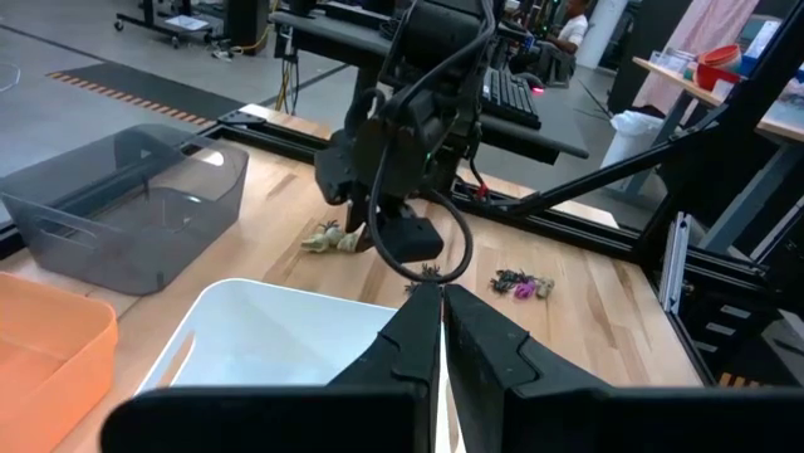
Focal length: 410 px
**Question:** How far past the fingertips, in the pointing direction, is the orange tray at column 57, row 325 in mm?
**Answer:** Approx. 159 millimeters

**Question:** Would the jaws have to travel up or down in the wrist-cam image to be aimed directly at the orange tray at column 57, row 325?
**Answer:** Down

**Question:** Is the orange tray at column 57, row 325 located on the left relative to the gripper in this image?
**Answer:** Yep

